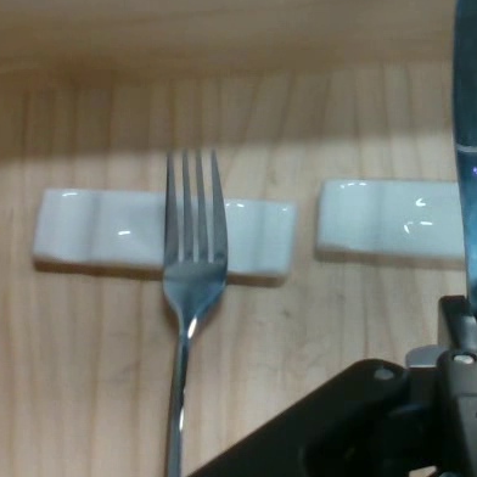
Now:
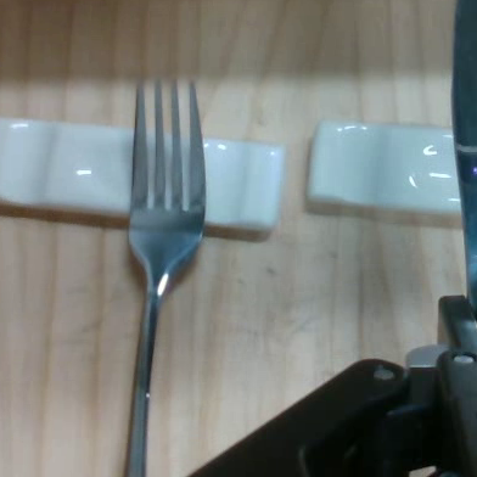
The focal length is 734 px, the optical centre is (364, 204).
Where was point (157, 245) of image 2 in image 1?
[187, 293]
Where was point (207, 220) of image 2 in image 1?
[229, 270]
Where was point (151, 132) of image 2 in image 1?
[180, 195]
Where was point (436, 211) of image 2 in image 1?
[429, 254]
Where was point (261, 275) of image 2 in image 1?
[277, 317]
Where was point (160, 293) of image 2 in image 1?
[190, 335]
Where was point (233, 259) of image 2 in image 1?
[252, 304]
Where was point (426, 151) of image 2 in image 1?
[418, 203]
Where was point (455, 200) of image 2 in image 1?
[446, 245]
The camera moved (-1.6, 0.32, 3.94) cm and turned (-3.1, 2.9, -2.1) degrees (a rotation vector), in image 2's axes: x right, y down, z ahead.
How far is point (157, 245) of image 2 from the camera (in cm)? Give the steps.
Match in image 1: (187, 293)
Lens distortion: small
Without the rotation = (187, 293) rotated by (3.1, -2.9, 2.1) degrees = (146, 247)
Disparity in x = 146 - 157 = -11 px
Pixels from centre = 146 - 364 = -218 px
Depth = (focal length × move right - pixels from centre × move ahead) / disparity = (734 × (-1.6) - (-218) × 3.94) / (-11) = (-1174.4 - (-858.92)) / (-11) = -315.48 / (-11) = 28.7 cm
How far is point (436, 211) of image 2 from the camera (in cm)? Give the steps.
Match in image 1: (429, 254)
Lens distortion: small
Without the rotation = (429, 254) rotated by (3.1, -2.9, 2.1) degrees = (390, 216)
Disparity in x = 390 - 436 = -46 px
Pixels from centre = 390 - 364 = 26 px
Depth = (focal length × move right - pixels from centre × move ahead) / disparity = (734 × (-1.6) - 26 × 3.94) / (-46) = (-1174.4 - 102.44) / (-46) = -1276.84 / (-46) = 27.8 cm
